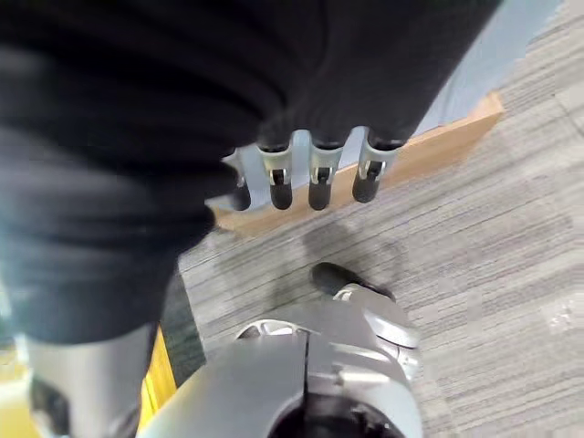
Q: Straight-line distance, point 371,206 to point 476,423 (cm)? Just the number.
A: 44.9
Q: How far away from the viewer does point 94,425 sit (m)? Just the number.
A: 0.075
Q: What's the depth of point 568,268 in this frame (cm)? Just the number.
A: 52.0
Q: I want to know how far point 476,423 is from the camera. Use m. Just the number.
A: 0.520
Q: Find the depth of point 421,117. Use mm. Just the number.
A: 109
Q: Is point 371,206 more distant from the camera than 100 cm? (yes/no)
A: No.
